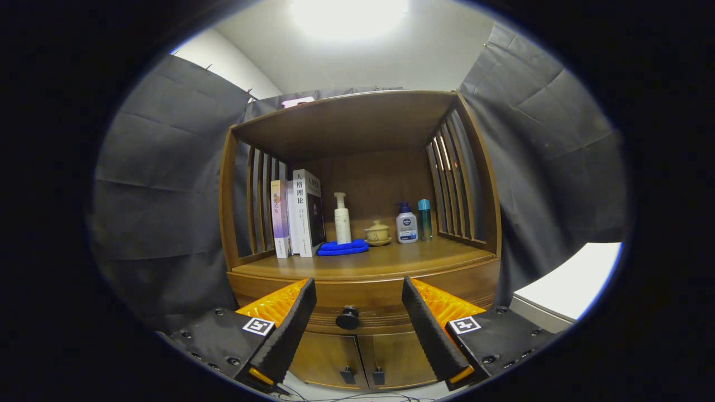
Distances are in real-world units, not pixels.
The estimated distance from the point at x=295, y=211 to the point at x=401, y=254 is 29.3 centimetres.
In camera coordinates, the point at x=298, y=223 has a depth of 45.3 centimetres.
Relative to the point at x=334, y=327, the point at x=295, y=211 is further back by 21.0 centimetres.
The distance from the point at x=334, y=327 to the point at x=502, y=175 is 106.3 centimetres.
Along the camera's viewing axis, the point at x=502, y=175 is 76.4 centimetres out.
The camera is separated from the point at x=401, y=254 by 39.9 centimetres.
